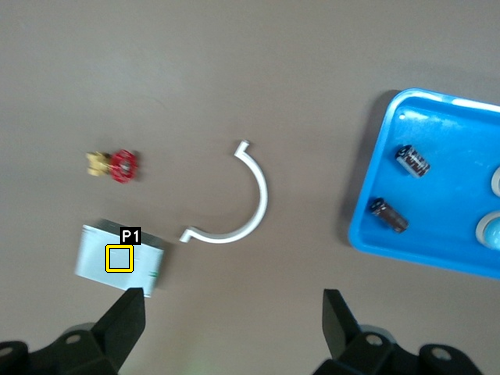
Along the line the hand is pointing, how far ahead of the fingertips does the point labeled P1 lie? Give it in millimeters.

336

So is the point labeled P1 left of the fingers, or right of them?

left

